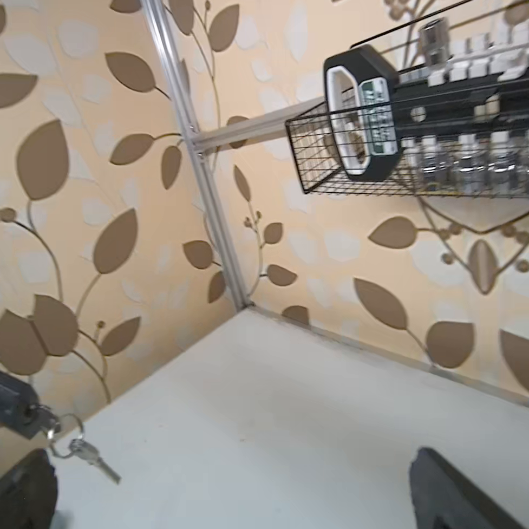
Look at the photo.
Prompt: What direction, left or right, puts the gripper in line with the padlock located at (4, 398)?
Response: left

